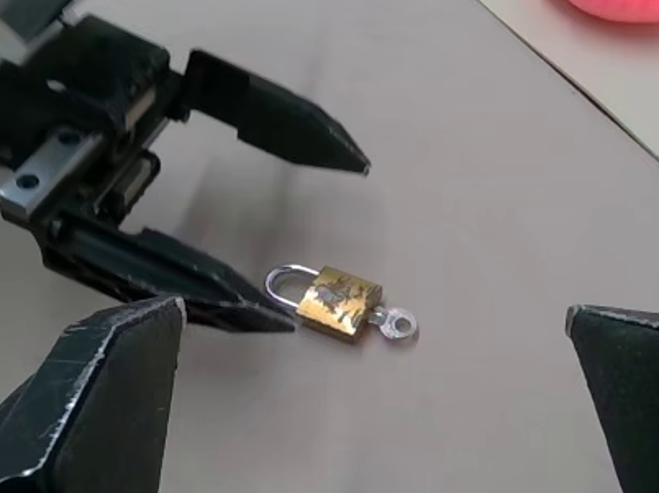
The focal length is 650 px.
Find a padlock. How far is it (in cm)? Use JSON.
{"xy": [340, 303], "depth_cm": 22.2}
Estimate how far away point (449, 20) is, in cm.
34.6
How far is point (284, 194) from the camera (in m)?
0.265
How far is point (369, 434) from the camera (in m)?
0.201
